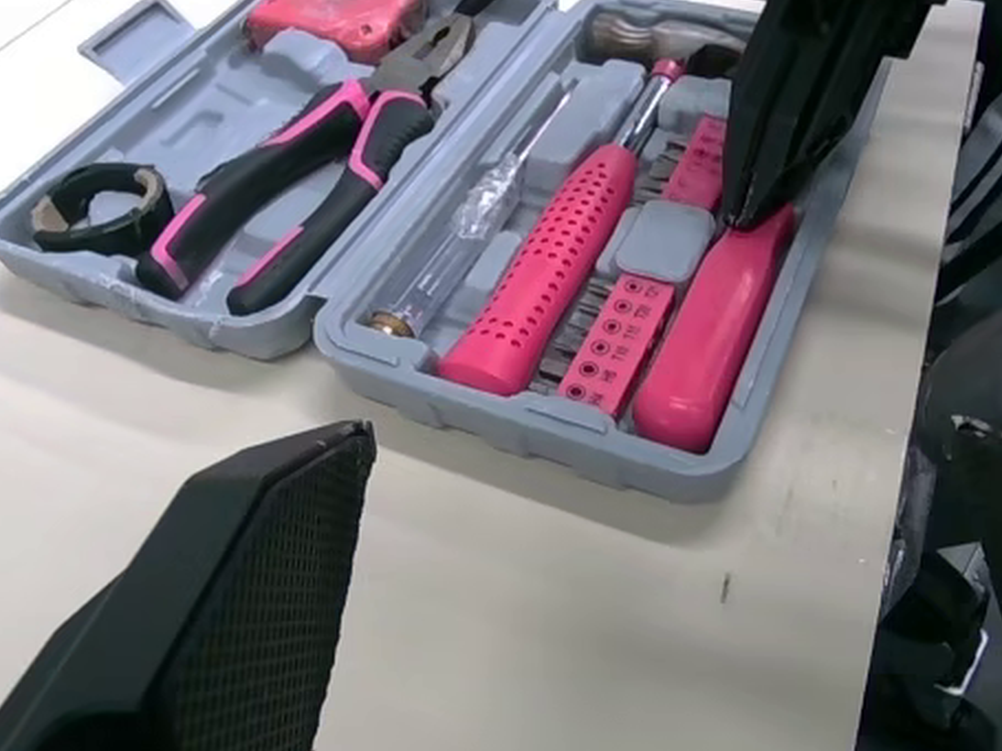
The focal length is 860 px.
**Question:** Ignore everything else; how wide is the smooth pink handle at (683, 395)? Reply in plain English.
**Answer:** I'd estimate 0.8 inches.

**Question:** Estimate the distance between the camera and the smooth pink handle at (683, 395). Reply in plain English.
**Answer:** It's roughly 8.3 inches from the lens.

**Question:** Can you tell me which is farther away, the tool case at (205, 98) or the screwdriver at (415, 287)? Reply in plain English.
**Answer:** The tool case.

